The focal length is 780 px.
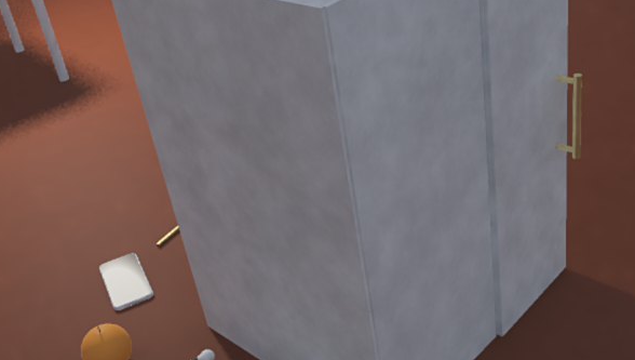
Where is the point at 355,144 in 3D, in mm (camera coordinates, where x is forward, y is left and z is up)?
(798, -39, 36)

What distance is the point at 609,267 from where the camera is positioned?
124.0 centimetres

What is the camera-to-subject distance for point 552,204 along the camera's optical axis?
3.782 ft

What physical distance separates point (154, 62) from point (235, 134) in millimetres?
153

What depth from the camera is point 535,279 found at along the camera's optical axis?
117.8cm

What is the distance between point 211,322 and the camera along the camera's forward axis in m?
1.256

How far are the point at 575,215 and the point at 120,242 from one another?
2.767 ft

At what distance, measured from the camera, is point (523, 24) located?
95.0 centimetres

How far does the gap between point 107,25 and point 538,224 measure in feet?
6.260

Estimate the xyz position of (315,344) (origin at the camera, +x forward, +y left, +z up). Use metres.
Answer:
(1.037, 0.002, -0.215)

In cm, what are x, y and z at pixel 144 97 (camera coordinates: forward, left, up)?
(104.9, 23.2, 11.0)

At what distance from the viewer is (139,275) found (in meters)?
1.402

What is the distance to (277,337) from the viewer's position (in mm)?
1111

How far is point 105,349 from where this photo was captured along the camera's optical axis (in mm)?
1175

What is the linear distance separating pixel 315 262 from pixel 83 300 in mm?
611

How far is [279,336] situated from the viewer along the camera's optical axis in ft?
3.624
